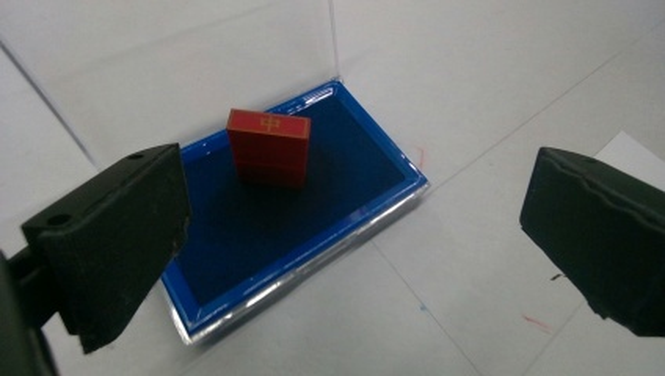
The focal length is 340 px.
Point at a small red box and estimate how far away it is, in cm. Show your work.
Position in the image: (268, 137)
Edge pixels: (231, 144), (306, 153)
Apparent size = √((306 - 231)² + (153 - 144)²) = 76 px
Physical size ≈ 3.1 cm
Distance from the camera = focal length · physical size / apparent size = 340 · 3.1 / 76 = 13.9 cm
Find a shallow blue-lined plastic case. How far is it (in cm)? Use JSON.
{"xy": [141, 74], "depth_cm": 21.1}
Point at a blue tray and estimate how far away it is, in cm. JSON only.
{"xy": [267, 231], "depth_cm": 15.8}
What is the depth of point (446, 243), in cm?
18.0
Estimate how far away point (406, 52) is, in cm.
24.8
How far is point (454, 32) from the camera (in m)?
0.264
